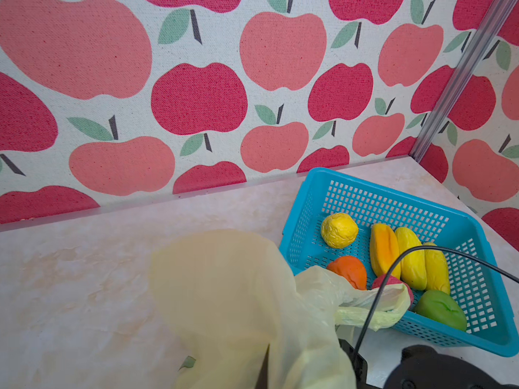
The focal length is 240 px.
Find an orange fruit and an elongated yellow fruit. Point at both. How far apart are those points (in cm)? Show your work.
Orange fruit: at (345, 265), depth ~ 42.1 cm
Elongated yellow fruit: at (413, 263), depth ~ 46.5 cm
Offset across the image ~ 14.1 cm
Depth offset = 46.5 - 42.1 = 4.4 cm
Distance = sqrt(offset across the image**2 + depth offset**2) = sqrt(14.1**2 + 4.4**2) = 14.8 cm
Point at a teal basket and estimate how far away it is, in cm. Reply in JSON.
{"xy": [333, 192], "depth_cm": 54.5}
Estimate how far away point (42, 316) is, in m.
0.372
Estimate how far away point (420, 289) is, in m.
0.460
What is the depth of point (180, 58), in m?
0.427
